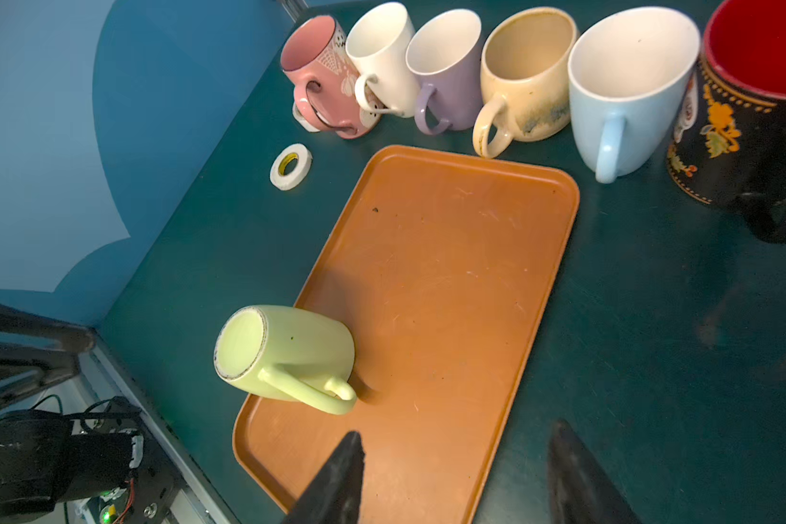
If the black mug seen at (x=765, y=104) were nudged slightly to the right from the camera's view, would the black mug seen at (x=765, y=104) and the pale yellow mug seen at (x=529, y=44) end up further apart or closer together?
further apart

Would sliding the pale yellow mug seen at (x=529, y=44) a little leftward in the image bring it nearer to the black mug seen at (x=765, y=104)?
no

